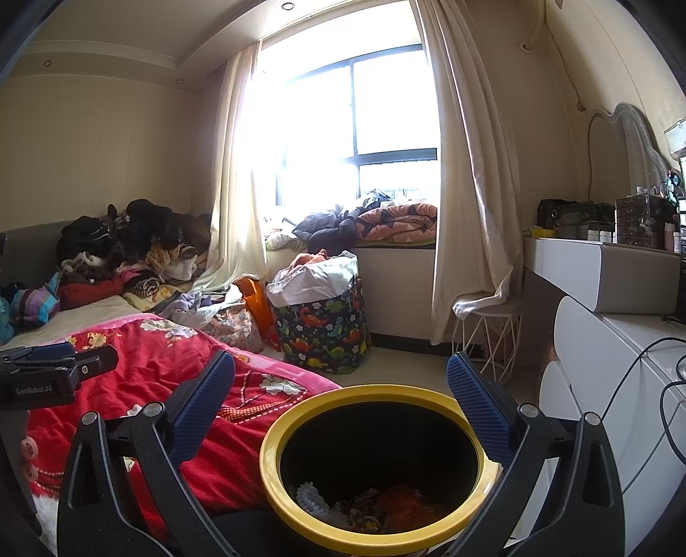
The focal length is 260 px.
Tell me the distance from the viewpoint to point column 440, row 273. Answer in a sentence. -> The depth of point column 440, row 273 is 1.25 m.
Can you estimate how far point column 440, row 273 is from point column 221, row 250? Answer in a sentence. -> The distance of point column 221, row 250 from point column 440, row 273 is about 1.50 m.
Please report the distance between the lens and point column 203, row 99. Answer in a sentence. -> Looking through the camera, point column 203, row 99 is about 2.22 m away.
the camera and point column 417, row 187 less than 0.9 m apart? -> No
Point column 221, row 250 is how far from the camera? Answer in a sentence. -> The depth of point column 221, row 250 is 1.81 m.
Does point column 392, row 458 fall at a range of less than 0.5 m from the camera? -> Yes
